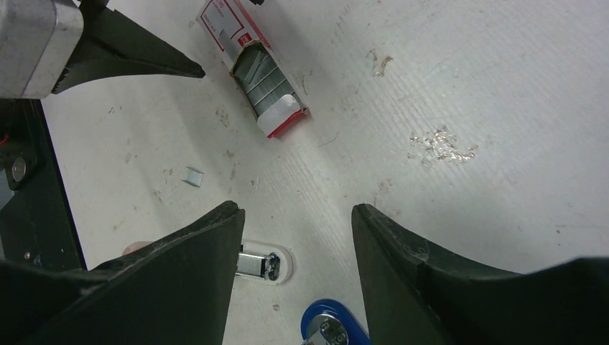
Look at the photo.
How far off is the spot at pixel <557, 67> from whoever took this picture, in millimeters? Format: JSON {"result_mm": 167}
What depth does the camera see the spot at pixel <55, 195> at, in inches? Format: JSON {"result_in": 14.2}
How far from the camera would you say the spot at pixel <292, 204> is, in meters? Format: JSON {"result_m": 0.229}
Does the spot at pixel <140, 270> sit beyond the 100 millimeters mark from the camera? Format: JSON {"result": false}
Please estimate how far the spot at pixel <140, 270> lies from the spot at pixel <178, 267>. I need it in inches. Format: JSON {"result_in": 0.4}
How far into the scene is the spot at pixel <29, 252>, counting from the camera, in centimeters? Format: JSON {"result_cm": 36.9}
